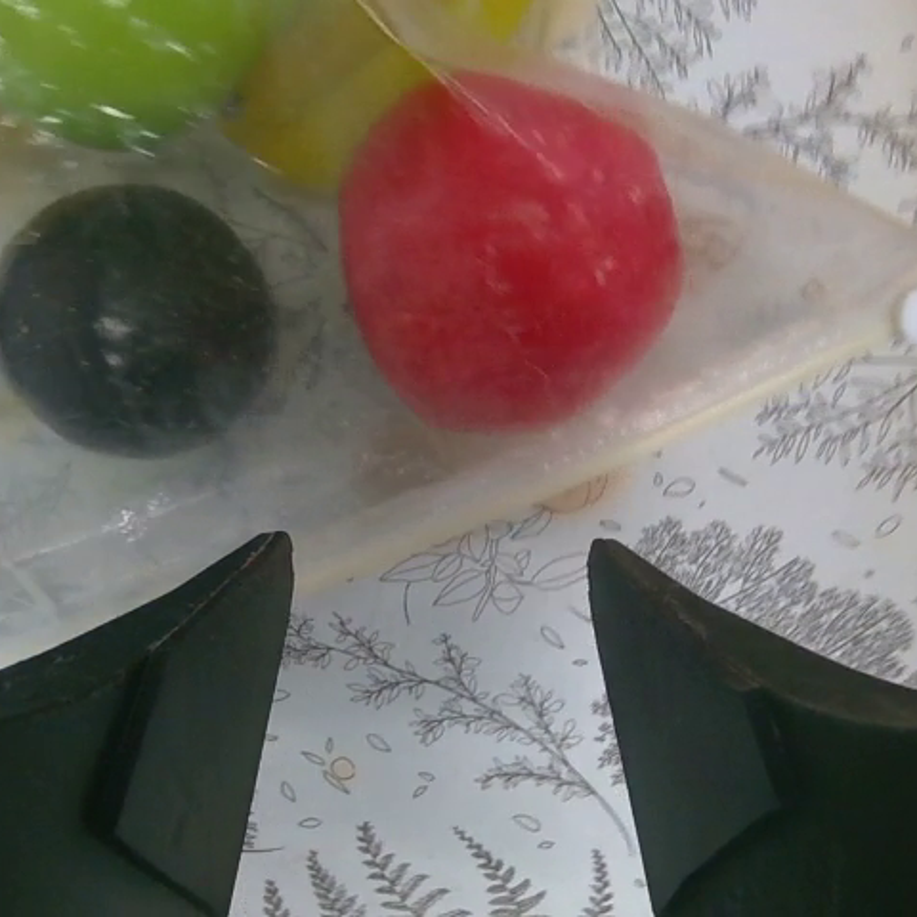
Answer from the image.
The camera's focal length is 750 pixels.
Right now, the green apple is 0.102 m from the gripper tips.
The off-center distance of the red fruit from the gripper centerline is 0.013 m right.
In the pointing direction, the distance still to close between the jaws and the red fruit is 0.031 m.
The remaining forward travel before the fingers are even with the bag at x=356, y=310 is 0.039 m.
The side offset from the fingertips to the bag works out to 0.017 m left.
